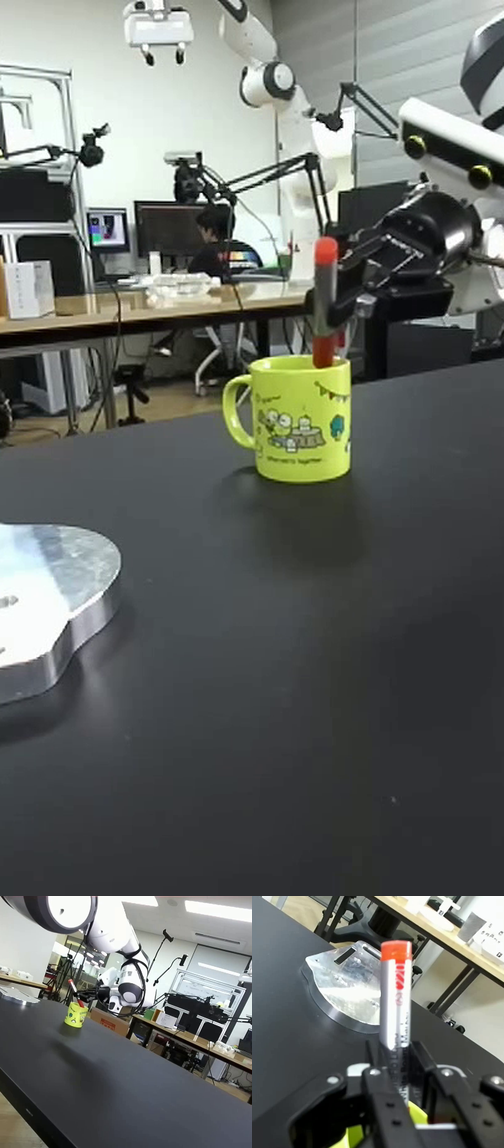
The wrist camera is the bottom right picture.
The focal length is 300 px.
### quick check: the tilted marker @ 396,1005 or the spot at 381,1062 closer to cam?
The closer one is the spot at 381,1062.

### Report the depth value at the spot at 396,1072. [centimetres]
The spot at 396,1072 sits about 16.2 centimetres away.

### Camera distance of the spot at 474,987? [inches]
About 82.7 inches.

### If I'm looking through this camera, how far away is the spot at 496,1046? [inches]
Looks like 88.2 inches.

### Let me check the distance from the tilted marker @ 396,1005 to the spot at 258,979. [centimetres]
28.4 centimetres or so.

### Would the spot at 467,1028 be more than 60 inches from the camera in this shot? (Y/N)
Y

